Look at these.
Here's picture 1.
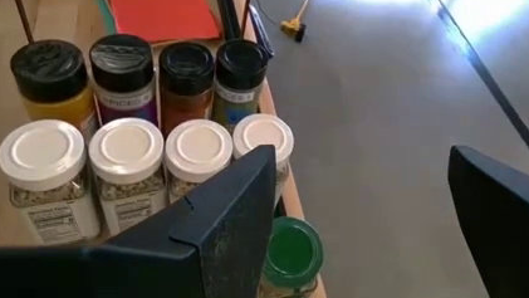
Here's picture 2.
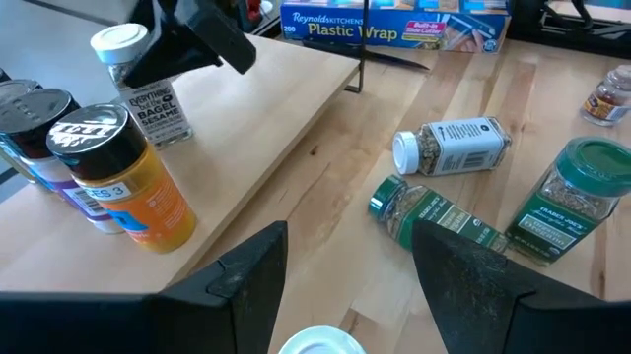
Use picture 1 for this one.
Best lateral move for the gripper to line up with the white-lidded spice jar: left.
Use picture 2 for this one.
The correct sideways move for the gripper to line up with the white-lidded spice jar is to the right.
